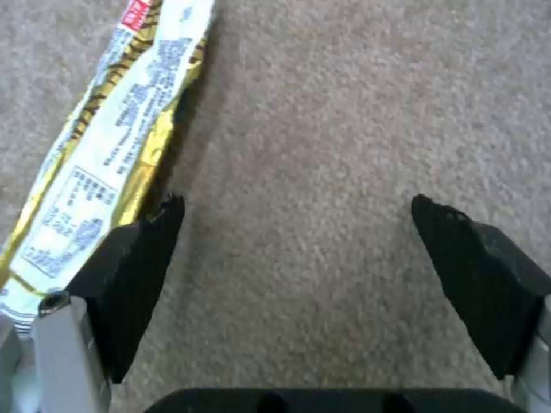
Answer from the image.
The range from the camera to the surface at (x=390, y=163) is 13.2 centimeters.
The range from the camera to the surface at (x=473, y=269) is 8.8 centimeters.
The range from the camera to the surface at (x=403, y=202) is 12.8 centimeters.
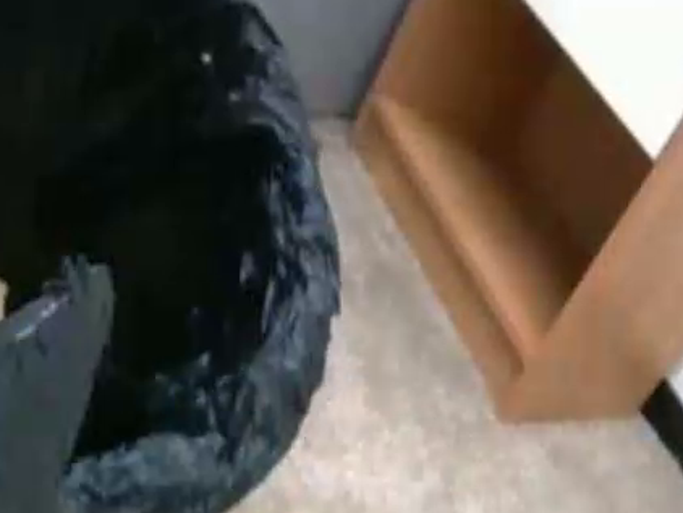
The range from the camera to the surface at (x=568, y=120) is 122.6 centimeters.
The range from the camera to the surface at (x=612, y=398) is 101.5 centimeters.
The range from the camera to the surface at (x=54, y=78) is 40.7 centimeters.
